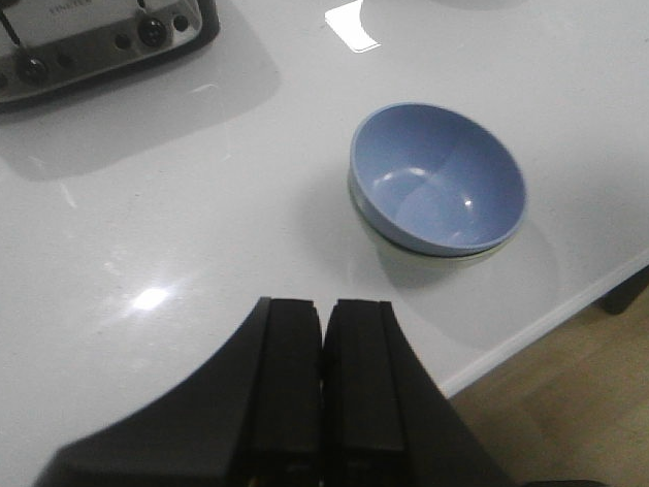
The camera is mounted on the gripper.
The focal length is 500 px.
I'm checking: the point at column 379, row 355 further than 19 cm from the camera? Return a boolean.
false

Estimate how far from the lens the point at column 259, row 184 is. Tell me briefly.
I'd say 45.5 cm.

How far back from the lens is the point at column 409, row 42? Tell me briefly.
That's 55.9 cm.

does the point at column 506, row 287 sit further than 20 cm away from the lens
Return a boolean.
true

Estimate how far the point at column 379, row 355 lies from the point at column 409, row 42 in the physical scene. Tell me briefly.
Best guess: 53.2 cm.

depth of the point at column 208, row 234
Tell me briefly.
Looks like 42.7 cm.

How much distance separates the camera from the point at column 415, row 50? Tell me briefly.
I'd estimate 55.1 cm.

